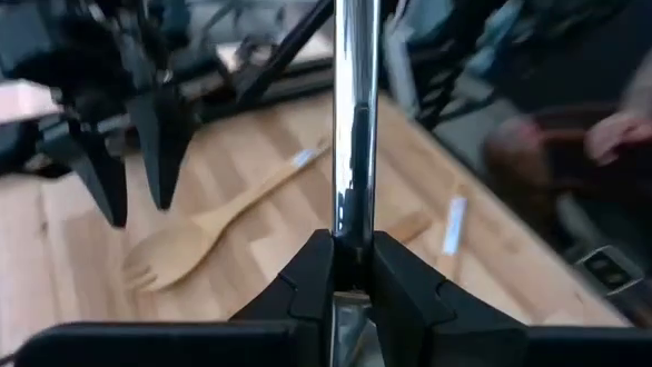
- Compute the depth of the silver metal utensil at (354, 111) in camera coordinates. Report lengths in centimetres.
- 9.5 centimetres, roughly.
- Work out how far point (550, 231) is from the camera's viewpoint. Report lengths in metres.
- Around 0.453 metres.
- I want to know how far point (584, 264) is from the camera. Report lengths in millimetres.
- It's about 413 millimetres away.
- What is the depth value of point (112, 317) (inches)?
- 12.5 inches from the camera.
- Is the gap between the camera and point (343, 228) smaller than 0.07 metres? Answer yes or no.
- no
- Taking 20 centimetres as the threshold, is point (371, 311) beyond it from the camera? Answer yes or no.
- no
